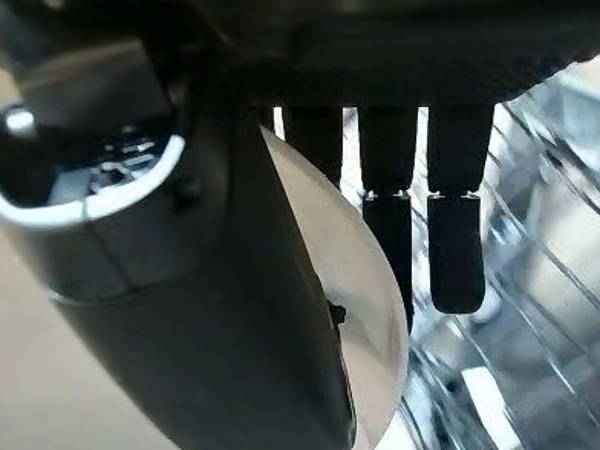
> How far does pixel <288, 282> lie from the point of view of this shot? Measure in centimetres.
around 6.9 cm
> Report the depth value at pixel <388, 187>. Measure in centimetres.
around 15.1 cm
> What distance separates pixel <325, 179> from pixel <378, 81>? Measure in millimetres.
around 32 mm
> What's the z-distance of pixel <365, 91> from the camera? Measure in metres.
around 0.076 m
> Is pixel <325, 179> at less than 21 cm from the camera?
yes
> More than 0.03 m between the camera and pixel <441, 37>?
yes
